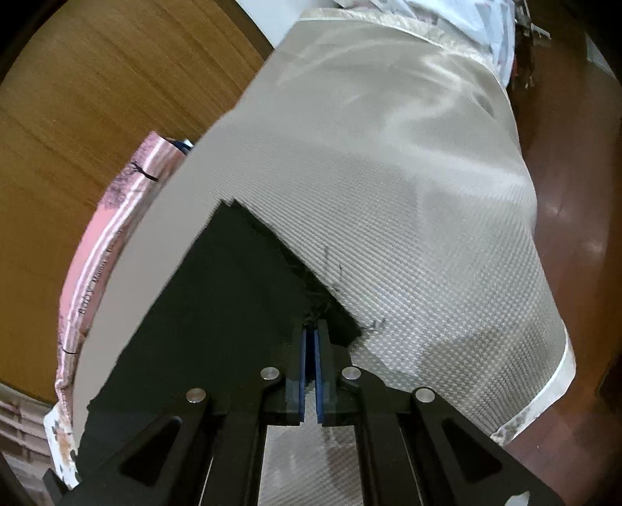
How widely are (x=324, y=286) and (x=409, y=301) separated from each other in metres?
0.06

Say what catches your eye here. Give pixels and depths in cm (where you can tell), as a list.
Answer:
- sheet (388,175): 17.9 cm
- pants (218,295)

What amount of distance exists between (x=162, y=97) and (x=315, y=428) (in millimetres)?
695

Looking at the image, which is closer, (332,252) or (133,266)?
(332,252)

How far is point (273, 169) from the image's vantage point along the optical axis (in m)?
0.25

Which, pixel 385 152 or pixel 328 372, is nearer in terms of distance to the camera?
pixel 328 372

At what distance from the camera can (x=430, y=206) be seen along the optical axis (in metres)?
0.15

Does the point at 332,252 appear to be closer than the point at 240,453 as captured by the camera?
No

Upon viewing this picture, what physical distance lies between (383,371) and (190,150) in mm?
533

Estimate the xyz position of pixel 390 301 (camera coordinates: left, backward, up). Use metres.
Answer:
(-0.051, -0.144, -0.023)

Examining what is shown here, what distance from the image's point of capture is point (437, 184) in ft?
0.52

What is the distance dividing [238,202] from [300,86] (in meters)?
0.29

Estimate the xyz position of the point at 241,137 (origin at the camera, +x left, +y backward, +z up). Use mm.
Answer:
(105, -329, 200)

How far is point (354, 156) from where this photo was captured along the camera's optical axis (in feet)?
0.66

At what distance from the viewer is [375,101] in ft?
0.79

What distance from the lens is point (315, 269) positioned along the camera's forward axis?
17.4 centimetres

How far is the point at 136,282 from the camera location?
12.74 inches

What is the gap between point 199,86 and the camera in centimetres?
43.9
